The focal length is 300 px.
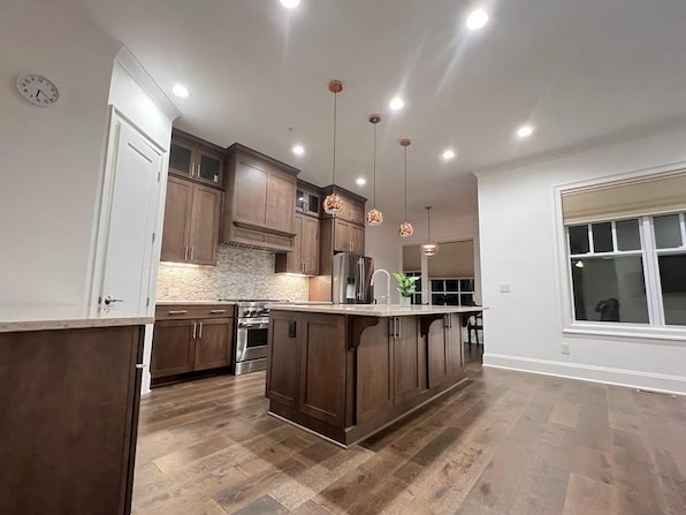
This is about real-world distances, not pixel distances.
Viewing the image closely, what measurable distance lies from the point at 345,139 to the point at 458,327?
2.76 metres

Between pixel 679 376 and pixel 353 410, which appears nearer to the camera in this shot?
pixel 353 410

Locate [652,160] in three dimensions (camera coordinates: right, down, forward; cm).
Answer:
(363, -113, 359)

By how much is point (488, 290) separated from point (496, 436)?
9.06 feet

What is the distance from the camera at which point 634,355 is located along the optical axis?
350 cm

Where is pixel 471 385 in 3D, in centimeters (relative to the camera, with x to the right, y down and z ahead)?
(149, 149, 349)

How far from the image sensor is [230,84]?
293 cm

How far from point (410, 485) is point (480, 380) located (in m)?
2.52

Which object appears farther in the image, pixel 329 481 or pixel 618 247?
pixel 618 247

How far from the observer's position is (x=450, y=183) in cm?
538

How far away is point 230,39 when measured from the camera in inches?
94.5

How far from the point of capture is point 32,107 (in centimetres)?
201

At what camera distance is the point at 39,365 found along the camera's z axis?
1010 millimetres

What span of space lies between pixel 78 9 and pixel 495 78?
3.34 metres

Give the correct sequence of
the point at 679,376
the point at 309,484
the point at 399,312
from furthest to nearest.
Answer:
the point at 679,376 → the point at 399,312 → the point at 309,484

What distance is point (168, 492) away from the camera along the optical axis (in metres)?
1.46

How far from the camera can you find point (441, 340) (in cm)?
318

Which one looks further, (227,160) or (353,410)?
(227,160)

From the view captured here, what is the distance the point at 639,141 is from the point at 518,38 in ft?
8.55

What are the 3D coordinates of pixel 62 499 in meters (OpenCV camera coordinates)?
(-1.00, 0.86, 1.04)

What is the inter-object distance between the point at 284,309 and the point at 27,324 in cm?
160

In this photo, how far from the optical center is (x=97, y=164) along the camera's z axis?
7.52 feet

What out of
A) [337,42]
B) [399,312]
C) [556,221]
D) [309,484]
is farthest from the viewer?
[556,221]
